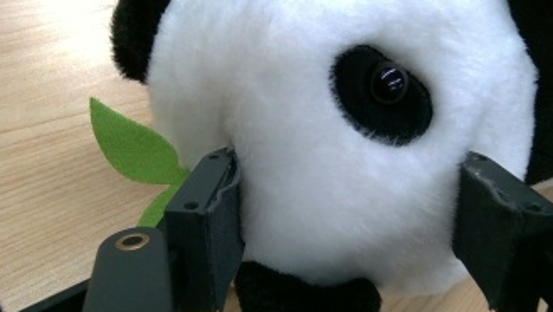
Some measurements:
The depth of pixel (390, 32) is 9.2 centimeters.
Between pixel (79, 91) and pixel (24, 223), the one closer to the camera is pixel (24, 223).
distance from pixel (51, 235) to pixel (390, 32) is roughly 13.5 centimeters
